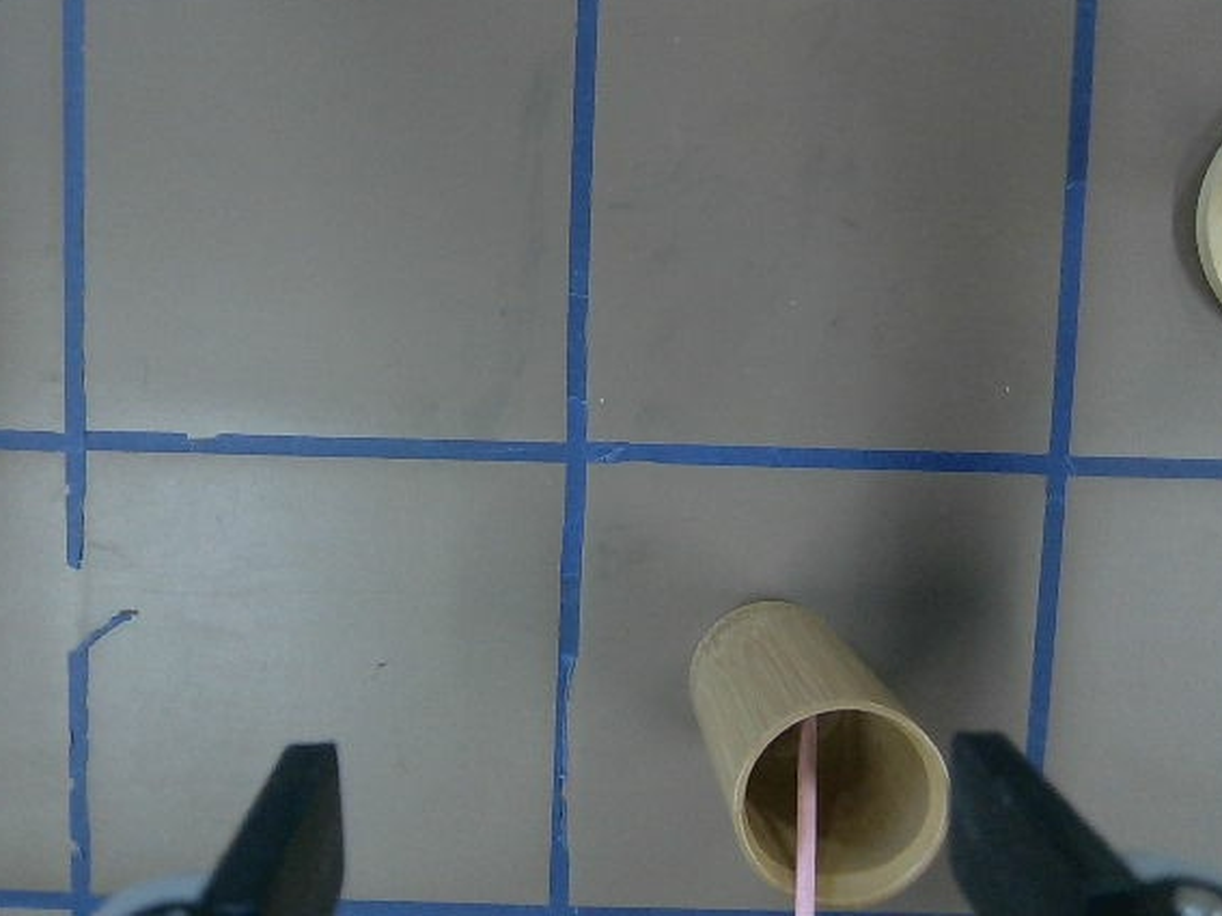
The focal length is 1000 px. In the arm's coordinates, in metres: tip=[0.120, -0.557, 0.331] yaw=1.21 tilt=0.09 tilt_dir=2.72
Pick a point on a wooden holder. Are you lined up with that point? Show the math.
Wooden holder: at (768, 669)
Spot straight below the gripper: (589, 500)
Error right in the image: about 0.072 m
Error up in the image: about -0.064 m
Image right, in the arm's axes = (cos(yaw), sin(yaw)) = (cos(1.21), sin(1.21)) = (0.353, 0.936)
Image up, in the arm's axes = (-sin(yaw), cos(yaw)) = (-0.936, 0.353)
Move = error right * image right + error up * image up = 0.072 * (0.353, 0.936) + (-0.064) * (-0.936, 0.353) = (0.085, 0.045) m
Goal = tip + move = (0.120, -0.557) + (0.085, 0.045) = (0.205, -0.512) m
Distance to move = sqrt(0.085^2 + 0.045^2) = 0.096 m
Lined up (within 0.02 m)? 0.096 >= 0.02, so no
